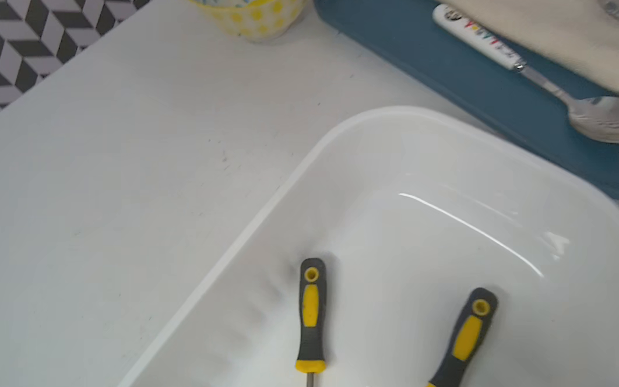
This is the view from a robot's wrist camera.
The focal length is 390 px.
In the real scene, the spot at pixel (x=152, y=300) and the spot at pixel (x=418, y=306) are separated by 0.170 m, point to point.
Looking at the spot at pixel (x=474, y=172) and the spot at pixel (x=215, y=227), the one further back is the spot at pixel (x=215, y=227).
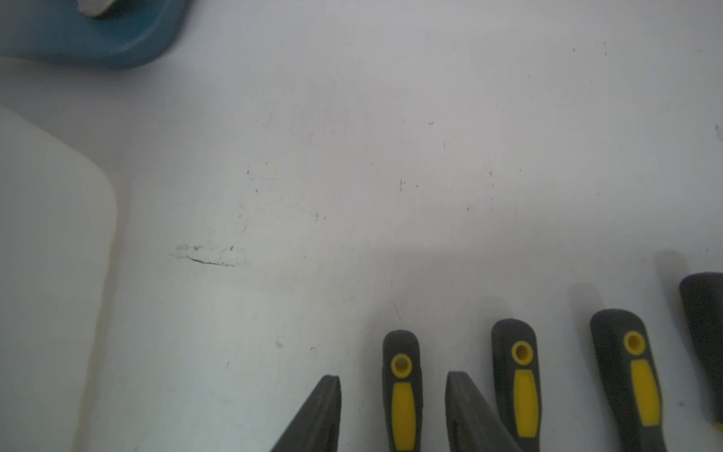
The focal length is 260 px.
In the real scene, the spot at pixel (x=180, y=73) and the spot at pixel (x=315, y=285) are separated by 0.142 m, point to point.
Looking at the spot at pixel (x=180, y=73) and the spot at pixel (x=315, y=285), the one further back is the spot at pixel (x=180, y=73).
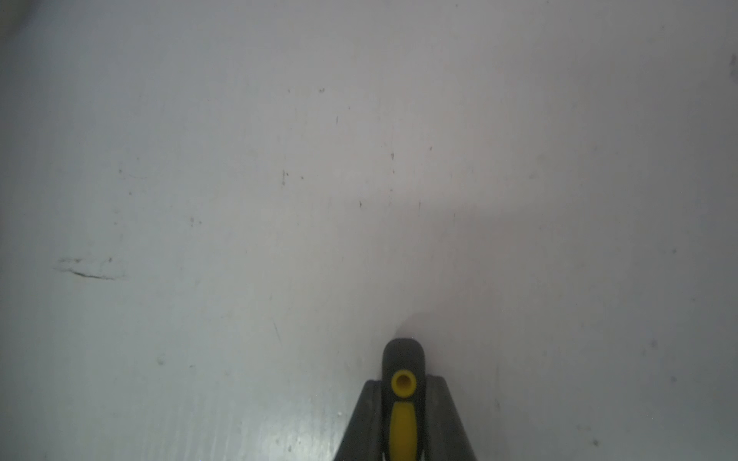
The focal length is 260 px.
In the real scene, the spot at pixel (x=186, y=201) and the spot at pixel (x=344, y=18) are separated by 0.102 m, point to point.
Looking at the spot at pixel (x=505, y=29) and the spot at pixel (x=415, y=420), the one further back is the spot at pixel (x=505, y=29).
